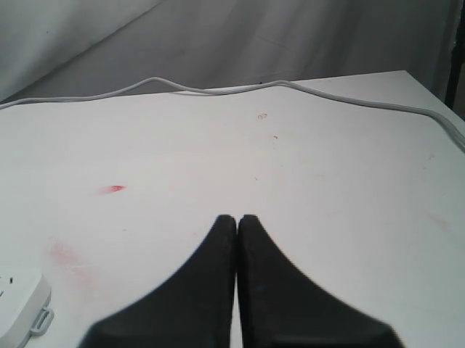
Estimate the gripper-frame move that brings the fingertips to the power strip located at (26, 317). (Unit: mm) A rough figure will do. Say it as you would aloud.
left by one hundred sixty-one millimetres, then down by one hundred forty-two millimetres, then forward by one hundred twenty-three millimetres
